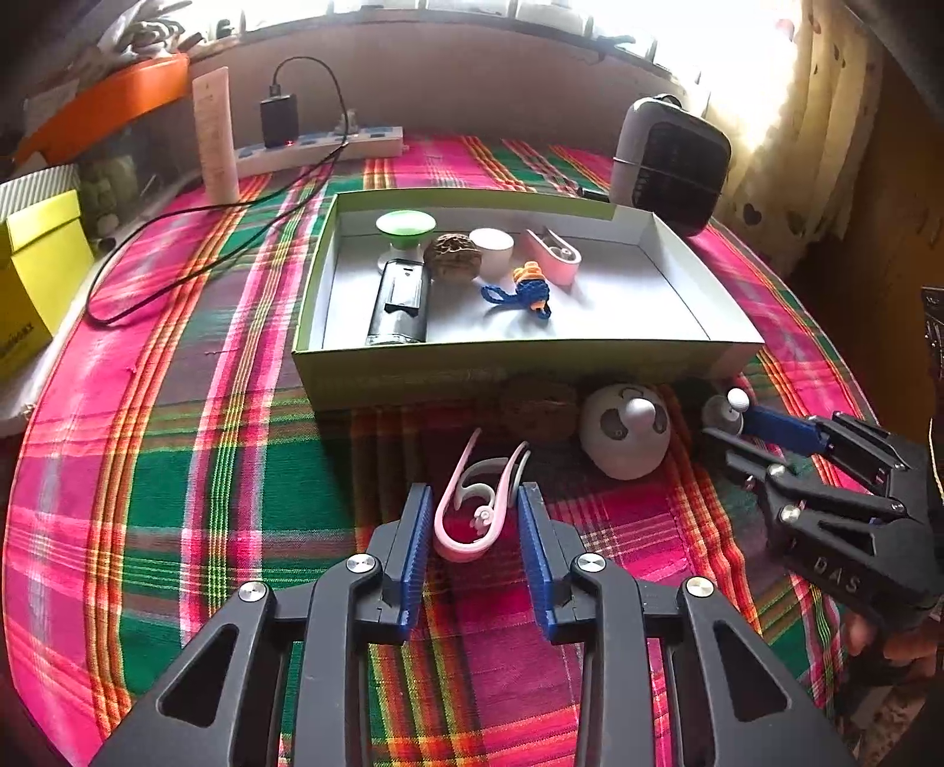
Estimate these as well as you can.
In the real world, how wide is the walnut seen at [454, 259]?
approximately 3 centimeters
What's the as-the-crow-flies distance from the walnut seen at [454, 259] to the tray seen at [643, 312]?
approximately 12 centimeters
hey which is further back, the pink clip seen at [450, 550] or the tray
the tray
